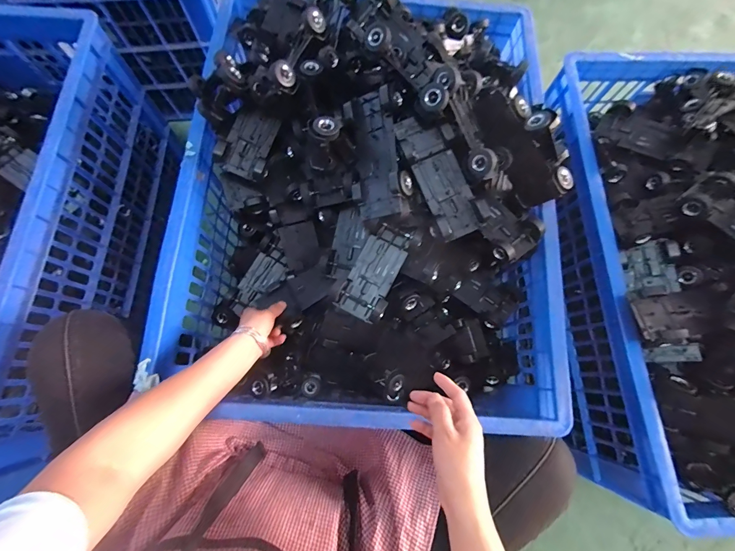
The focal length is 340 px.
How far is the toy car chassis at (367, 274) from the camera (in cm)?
53.5
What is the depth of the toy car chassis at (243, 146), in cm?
55.9
